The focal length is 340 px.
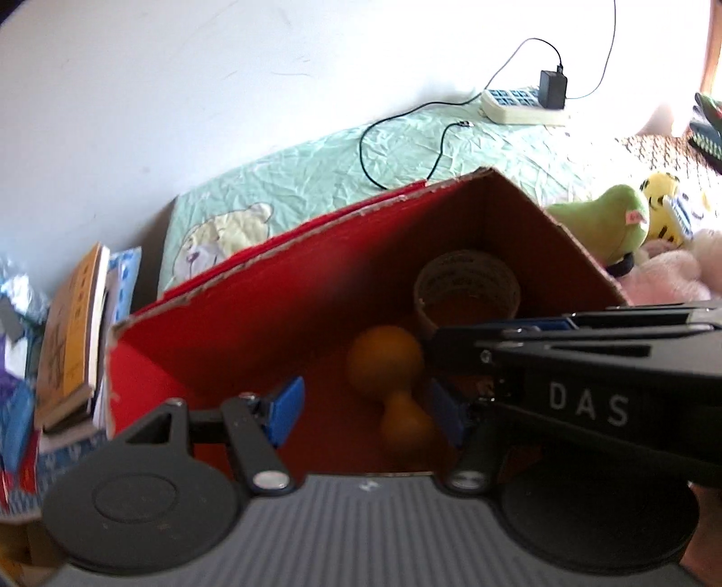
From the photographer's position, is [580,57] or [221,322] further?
[580,57]

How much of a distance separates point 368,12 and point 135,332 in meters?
0.527

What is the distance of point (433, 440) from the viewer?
217mm

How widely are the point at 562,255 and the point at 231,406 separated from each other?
7.63 inches

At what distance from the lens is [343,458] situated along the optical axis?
0.243 m

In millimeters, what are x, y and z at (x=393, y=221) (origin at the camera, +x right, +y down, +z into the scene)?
(14, -52, 219)

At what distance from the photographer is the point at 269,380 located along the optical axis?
29.0cm

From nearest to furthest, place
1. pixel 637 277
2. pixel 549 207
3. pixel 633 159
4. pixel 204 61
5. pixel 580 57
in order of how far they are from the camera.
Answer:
pixel 637 277 < pixel 549 207 < pixel 204 61 < pixel 633 159 < pixel 580 57

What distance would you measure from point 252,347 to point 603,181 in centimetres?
50.3

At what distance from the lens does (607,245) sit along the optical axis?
8.80 inches

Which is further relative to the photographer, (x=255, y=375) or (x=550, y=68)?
(x=550, y=68)

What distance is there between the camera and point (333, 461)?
9.54 inches

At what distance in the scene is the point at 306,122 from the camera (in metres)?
0.502

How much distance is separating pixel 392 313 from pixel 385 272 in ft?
0.192

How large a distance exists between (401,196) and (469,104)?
48.5 cm

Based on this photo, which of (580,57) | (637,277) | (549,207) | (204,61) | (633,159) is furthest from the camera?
(580,57)

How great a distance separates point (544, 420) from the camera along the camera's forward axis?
62 mm

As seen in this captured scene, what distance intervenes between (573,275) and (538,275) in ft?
0.125

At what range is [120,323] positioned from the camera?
0.179 meters

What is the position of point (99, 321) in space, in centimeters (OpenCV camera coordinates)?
(-36.9, 3.0, 34.4)

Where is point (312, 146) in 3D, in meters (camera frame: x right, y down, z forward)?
(-0.100, -0.255, 0.515)

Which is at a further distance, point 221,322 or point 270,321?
point 270,321

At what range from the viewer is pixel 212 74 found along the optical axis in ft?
1.242
